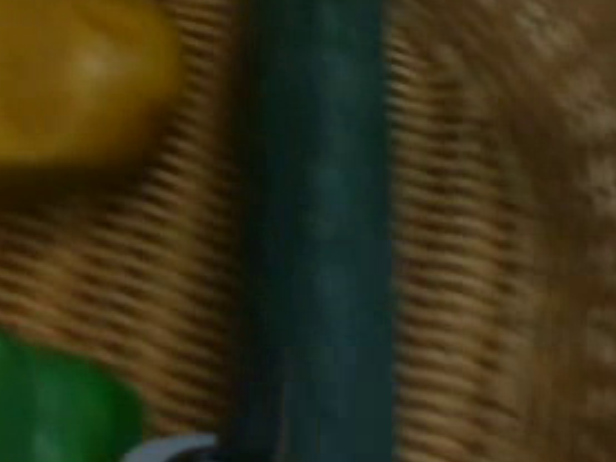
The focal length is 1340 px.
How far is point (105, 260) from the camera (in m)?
0.36
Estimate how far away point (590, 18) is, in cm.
32.5
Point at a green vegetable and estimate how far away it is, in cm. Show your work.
Pixel: (319, 276)
Edge pixels: (244, 179), (389, 181)
Span in the image = sqrt((389 - 244)**2 + (181 - 179)**2) = 145 px
True span ~ 3.5 cm
Distance from the camera = focal length * true span / span in the image = 1340 * 3.5 / 145 = 32.3 cm
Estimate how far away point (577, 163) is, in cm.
33.5
